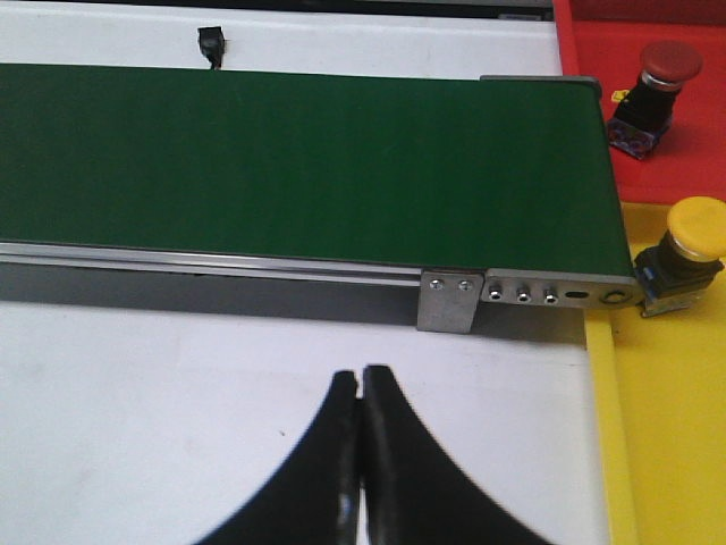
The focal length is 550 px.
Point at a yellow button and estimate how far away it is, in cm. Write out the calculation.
Location: (697, 218)
Edge pixels: (696, 196), (696, 260)
Size in pixels = 260 - 196 = 64 px
Real size ≈ 3.4 cm
Depth = focal length · real size / size in pixels = 550 · 3.4 / 64 = 29.2 cm
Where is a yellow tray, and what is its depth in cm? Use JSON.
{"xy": [659, 368], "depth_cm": 32.5}
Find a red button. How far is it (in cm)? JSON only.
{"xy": [672, 61], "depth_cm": 35.2}
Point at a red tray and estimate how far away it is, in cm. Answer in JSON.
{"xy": [604, 34], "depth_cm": 48.5}
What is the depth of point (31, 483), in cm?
30.5
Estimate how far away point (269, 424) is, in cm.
31.8
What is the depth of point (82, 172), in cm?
33.4
